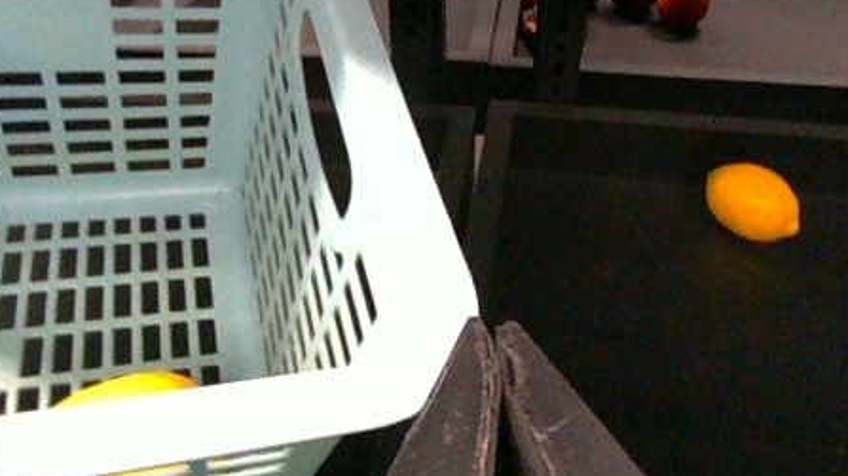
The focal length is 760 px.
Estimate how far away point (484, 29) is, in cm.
100.2
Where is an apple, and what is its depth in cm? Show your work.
Pixel: (682, 6)
Endpoints: (657, 1), (708, 1)
Span in pixels = 708 - 657 = 51 px
Real span ≈ 7.2 cm
Depth = focal length * real span / span in pixels = 760 * 7.2 / 51 = 107.3 cm
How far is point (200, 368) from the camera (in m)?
0.377
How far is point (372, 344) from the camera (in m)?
0.187
